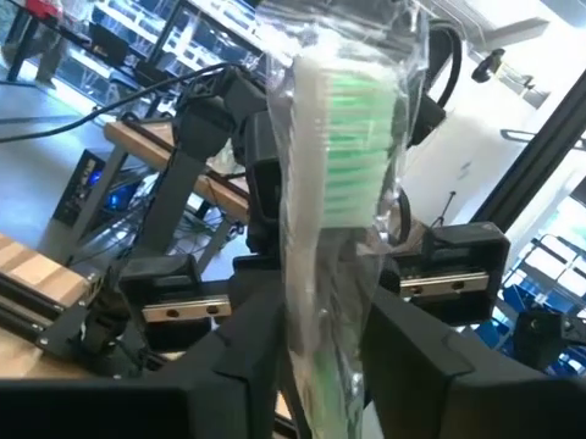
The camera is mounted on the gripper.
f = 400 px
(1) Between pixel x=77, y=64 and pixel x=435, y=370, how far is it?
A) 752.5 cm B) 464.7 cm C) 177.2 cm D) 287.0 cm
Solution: B
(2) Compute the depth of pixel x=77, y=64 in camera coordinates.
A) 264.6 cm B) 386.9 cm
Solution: B
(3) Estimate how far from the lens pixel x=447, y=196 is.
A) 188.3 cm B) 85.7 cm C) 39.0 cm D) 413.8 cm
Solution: D
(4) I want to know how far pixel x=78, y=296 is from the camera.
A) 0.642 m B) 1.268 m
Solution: A
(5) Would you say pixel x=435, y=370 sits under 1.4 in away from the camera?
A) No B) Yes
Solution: A
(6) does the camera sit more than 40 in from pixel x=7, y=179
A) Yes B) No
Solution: A
